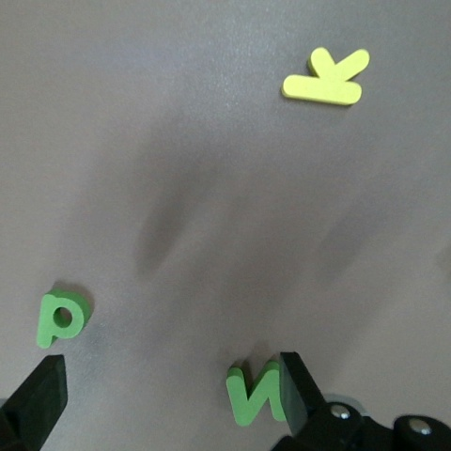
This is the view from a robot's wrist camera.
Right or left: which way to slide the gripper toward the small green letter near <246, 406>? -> right
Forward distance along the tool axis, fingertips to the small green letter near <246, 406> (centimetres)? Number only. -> 2.3
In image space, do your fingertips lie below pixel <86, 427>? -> no
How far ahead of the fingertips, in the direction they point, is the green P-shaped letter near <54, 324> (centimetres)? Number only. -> 2.8
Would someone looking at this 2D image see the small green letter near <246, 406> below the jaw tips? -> yes
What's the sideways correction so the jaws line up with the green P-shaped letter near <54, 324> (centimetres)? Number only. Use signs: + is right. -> -6.4
